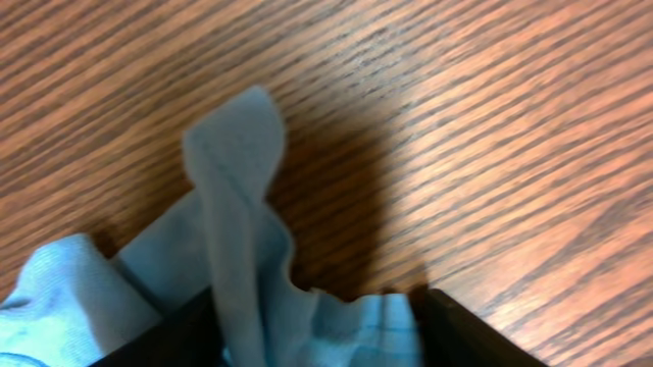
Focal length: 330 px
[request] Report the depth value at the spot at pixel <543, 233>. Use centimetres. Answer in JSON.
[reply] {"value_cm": 9.5}
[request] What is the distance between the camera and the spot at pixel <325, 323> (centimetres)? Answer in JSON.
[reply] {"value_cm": 9.3}
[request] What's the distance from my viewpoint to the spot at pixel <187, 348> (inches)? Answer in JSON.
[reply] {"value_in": 2.7}
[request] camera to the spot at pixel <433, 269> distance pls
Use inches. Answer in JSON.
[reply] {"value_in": 3.8}
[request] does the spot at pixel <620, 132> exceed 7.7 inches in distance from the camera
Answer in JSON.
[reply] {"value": false}
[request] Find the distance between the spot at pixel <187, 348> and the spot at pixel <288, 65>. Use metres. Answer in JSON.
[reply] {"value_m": 0.071}
